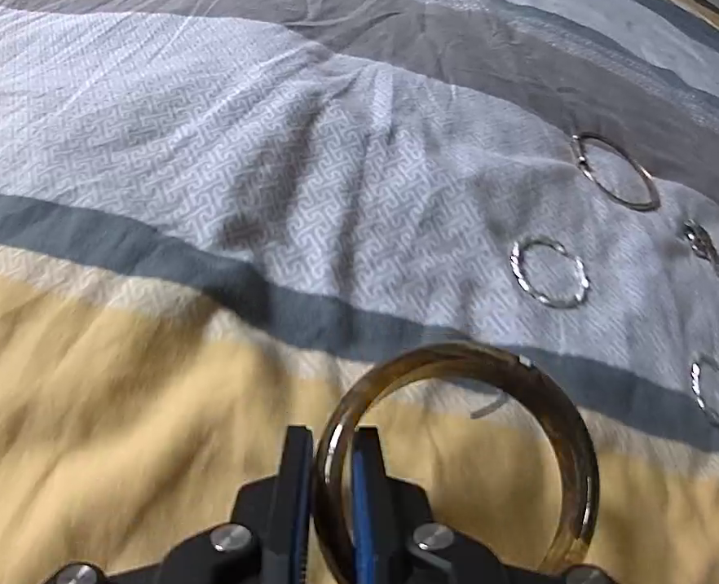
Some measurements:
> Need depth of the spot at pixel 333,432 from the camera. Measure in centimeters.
About 10.8 centimeters.
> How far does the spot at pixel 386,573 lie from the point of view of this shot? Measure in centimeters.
Looks like 7.0 centimeters.
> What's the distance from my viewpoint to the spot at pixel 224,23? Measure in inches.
11.1 inches from the camera.
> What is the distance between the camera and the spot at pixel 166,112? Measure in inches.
Maybe 8.6 inches.
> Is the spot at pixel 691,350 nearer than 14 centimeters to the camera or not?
no
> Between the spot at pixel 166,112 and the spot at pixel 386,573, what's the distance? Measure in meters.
It comes to 0.220 meters.
